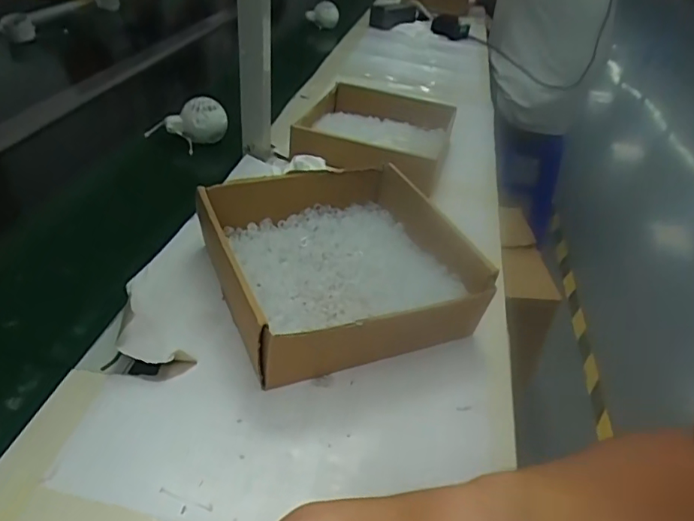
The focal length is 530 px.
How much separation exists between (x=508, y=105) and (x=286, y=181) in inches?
41.55

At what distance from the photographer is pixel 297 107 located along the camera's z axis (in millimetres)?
845

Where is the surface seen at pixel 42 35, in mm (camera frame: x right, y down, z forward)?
(-597, -440, 1037)

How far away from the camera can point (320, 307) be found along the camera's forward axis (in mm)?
472

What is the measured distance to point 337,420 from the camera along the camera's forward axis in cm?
38.8

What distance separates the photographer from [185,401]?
15.35 inches

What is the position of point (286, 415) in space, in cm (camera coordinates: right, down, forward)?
(-4.4, 11.4, 38.8)

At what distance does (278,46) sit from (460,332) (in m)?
1.239

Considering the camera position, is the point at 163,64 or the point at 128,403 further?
the point at 163,64

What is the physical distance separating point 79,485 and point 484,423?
0.283 meters

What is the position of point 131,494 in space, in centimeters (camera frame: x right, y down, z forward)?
(-13.4, 14.5, 32.7)

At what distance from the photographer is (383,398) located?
410 mm

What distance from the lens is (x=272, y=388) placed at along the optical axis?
406 mm

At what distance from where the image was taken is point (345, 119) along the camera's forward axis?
2.631ft

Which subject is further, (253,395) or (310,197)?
(310,197)

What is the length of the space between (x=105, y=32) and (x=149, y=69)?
212 mm

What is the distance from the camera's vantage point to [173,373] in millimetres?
404

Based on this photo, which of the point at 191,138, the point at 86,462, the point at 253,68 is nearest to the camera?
the point at 86,462

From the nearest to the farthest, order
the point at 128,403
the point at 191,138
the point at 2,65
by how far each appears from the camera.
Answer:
the point at 128,403 → the point at 191,138 → the point at 2,65

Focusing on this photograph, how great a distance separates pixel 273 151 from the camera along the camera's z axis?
718 millimetres

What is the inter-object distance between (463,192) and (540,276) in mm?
623

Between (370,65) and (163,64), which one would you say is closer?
(370,65)

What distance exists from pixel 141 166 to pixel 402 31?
948 mm
